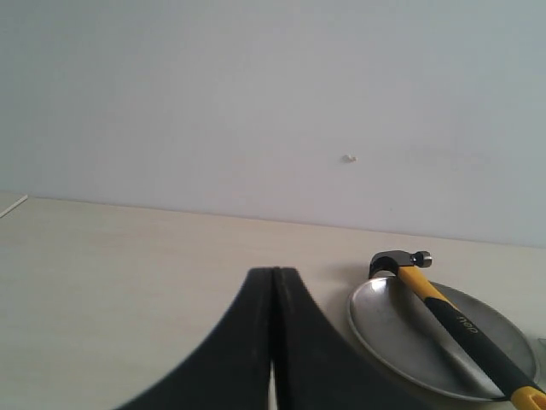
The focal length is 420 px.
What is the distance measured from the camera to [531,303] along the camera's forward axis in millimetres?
567

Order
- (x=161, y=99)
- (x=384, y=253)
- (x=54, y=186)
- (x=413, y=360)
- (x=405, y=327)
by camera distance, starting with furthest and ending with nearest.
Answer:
(x=54, y=186), (x=161, y=99), (x=384, y=253), (x=405, y=327), (x=413, y=360)

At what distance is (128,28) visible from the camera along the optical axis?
57.2 centimetres

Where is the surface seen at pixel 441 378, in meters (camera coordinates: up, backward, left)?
(-0.187, -0.412, -0.165)

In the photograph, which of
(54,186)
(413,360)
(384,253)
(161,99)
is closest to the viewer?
(413,360)

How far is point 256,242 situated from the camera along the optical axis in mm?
638

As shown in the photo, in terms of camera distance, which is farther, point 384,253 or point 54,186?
point 54,186

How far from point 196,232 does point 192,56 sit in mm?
258

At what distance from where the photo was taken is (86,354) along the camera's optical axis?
39.6 cm

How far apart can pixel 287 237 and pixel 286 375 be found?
23.56 inches

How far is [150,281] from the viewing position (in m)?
0.515

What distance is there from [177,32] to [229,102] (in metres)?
0.116

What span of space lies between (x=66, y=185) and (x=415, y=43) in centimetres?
56.9

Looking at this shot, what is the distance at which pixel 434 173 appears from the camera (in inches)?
26.70

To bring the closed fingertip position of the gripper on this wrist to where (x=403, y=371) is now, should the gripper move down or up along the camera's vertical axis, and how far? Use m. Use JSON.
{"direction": "down", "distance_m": 0.143}

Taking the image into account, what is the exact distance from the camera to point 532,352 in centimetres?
44.5

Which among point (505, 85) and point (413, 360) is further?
point (505, 85)

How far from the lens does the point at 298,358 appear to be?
7.3 cm

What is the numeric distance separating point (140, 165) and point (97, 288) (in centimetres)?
22.7

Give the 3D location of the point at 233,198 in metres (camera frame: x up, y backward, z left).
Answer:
(-0.021, -0.690, 0.062)

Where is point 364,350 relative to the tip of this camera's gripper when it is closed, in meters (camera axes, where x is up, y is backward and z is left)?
(-0.141, -0.324, -0.096)

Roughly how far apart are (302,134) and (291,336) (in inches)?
22.66

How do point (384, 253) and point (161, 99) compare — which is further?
point (161, 99)

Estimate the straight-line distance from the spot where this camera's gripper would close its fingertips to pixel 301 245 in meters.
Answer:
0.532

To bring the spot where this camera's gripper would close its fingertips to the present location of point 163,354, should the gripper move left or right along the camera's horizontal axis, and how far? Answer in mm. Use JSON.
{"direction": "left", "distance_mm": 105}

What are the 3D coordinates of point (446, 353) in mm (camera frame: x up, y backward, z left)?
(-177, -450, -186)

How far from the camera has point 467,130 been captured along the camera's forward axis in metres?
0.647
